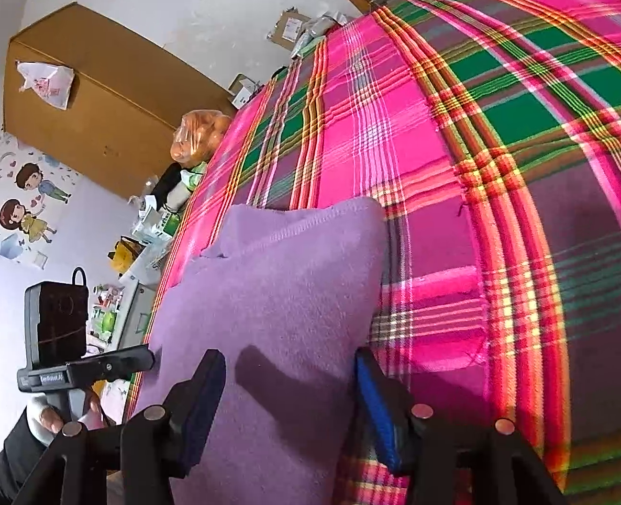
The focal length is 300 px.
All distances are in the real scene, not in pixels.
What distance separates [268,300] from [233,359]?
0.111 feet

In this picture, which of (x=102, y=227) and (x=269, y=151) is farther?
(x=102, y=227)

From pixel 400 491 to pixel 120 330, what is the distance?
1.42 metres

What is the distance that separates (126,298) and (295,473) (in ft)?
4.93

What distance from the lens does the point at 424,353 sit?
10.6cm

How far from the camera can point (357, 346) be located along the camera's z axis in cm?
11.7

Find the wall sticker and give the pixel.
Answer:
(11, 200)

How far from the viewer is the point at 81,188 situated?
1.51 meters

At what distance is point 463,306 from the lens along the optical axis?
4.10 inches

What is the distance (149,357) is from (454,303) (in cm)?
21.9

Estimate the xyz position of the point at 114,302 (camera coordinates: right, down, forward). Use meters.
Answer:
(-1.067, 0.257, 1.328)

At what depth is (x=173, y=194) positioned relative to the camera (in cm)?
112.4

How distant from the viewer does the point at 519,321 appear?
0.278 ft

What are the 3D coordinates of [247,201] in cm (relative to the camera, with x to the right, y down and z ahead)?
(-6.7, -5.5, 30.5)

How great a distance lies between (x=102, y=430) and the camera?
0.195ft

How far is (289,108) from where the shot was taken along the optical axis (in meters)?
0.36

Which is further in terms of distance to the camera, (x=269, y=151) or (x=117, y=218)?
(x=117, y=218)

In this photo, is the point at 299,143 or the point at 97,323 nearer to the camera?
the point at 299,143
